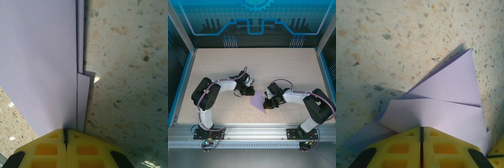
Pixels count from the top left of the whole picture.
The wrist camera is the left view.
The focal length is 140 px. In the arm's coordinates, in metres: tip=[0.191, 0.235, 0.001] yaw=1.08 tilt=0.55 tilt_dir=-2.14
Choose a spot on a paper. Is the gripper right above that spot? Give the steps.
Paper: pixel (33, 52)
Going straight down, the gripper lands at: (67, 136)
Gap right in the image ≈ -0.022 m
Gap up in the image ≈ 0.054 m
Image right, in the arm's axes = (cos(yaw), sin(yaw)) = (cos(1.08), sin(1.08)) = (0.471, 0.882)
Image up, in the arm's axes = (-sin(yaw), cos(yaw)) = (-0.882, 0.471)
Move = gap right × image right + gap up × image up = -0.022 × (0.471, 0.882) + 0.054 × (-0.882, 0.471) = (-0.058, 0.006) m
New position = tip + move = (0.191, 0.235) + (-0.058, 0.006) = (0.133, 0.241) m
Length of the move = √((-0.058)² + 0.006²) = 0.058 m
Lined up (within 0.02 m)? 0.058 ≥ 0.02, so no
